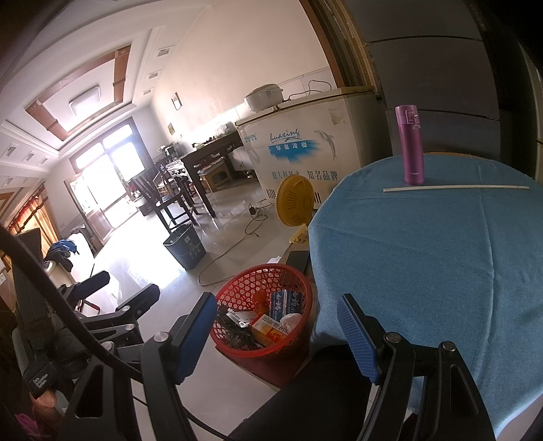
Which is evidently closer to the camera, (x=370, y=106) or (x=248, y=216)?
(x=370, y=106)

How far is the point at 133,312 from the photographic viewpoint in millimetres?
128

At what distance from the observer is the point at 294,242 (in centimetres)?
140.2

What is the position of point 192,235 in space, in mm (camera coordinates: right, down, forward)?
(-680, -26, 1633)

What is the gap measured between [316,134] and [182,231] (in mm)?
1309

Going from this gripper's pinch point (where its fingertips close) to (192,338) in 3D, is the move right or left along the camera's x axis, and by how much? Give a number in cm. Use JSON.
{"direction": "left", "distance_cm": 3.9}

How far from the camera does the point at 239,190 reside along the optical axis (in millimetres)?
2833

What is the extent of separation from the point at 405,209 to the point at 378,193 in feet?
0.338

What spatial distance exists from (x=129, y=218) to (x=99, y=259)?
1709 mm

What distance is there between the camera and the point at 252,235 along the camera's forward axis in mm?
1741

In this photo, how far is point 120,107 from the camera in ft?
11.489

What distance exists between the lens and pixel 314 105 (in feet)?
3.342

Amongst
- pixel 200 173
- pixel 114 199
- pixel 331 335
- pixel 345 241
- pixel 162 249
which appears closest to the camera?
pixel 331 335

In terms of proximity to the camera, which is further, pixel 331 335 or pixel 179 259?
pixel 179 259

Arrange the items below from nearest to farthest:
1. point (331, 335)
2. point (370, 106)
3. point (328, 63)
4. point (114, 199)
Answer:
point (331, 335) < point (370, 106) < point (328, 63) < point (114, 199)

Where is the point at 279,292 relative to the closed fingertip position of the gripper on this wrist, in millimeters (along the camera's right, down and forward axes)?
(9, 85, 327)

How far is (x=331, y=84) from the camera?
138.3 cm

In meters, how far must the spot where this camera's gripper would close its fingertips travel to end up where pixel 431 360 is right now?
0.098

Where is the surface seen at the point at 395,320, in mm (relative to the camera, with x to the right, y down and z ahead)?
(163, 111, 234)

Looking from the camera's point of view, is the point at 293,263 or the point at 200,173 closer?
the point at 293,263

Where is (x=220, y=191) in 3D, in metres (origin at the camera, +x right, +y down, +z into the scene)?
(-0.859, -0.741, 3.161)

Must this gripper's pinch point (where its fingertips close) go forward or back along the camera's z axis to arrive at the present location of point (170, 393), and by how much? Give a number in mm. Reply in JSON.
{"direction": "back", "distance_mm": 80}

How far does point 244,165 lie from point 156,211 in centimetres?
154.4

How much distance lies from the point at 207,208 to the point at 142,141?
4.726 meters

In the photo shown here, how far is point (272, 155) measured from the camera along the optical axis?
1545 mm

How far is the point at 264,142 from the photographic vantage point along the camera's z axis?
1.519m

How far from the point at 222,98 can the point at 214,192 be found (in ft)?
5.008
